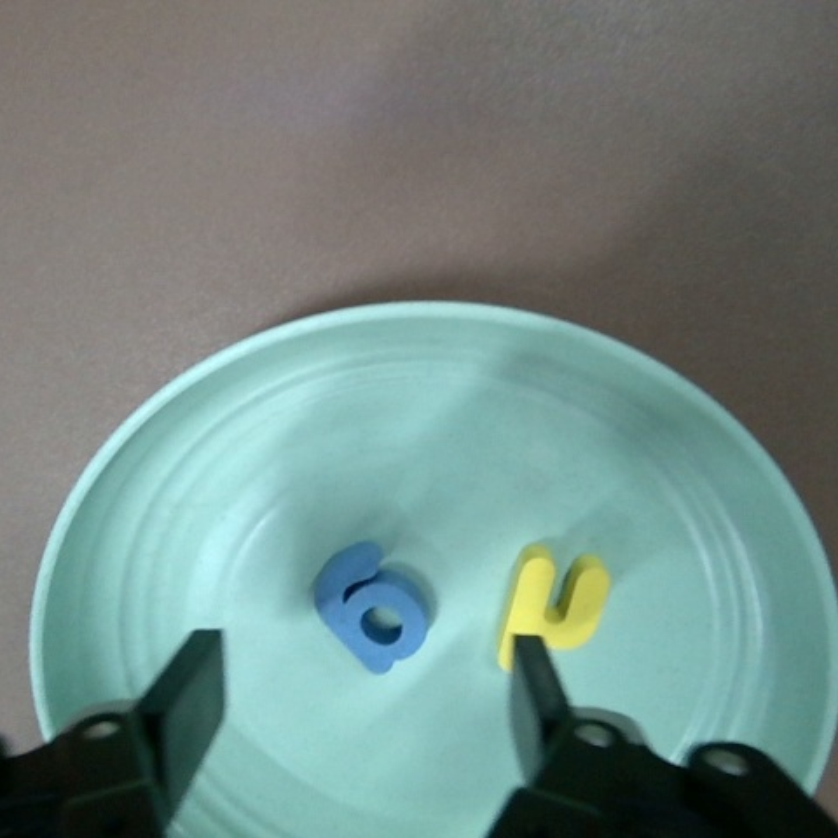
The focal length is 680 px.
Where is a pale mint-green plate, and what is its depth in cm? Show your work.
Location: (458, 435)
Edge pixels: (42, 570), (826, 570)
Apparent size = 826 - 42 = 784 px
Actual size ≈ 18.1 cm
Distance = focal length × actual size / apparent size = 680 × 18.1 / 784 = 15.7 cm
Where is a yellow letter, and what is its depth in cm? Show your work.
Location: (566, 627)
Edge pixels: (509, 603), (597, 624)
Apparent size = √((597 - 509)² + (624 - 603)²) = 90 px
Actual size ≈ 2.3 cm
Distance = focal length × actual size / apparent size = 680 × 2.3 / 90 = 17.4 cm
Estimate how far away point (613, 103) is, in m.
0.156
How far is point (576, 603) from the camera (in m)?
0.173
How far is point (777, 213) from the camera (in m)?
0.161
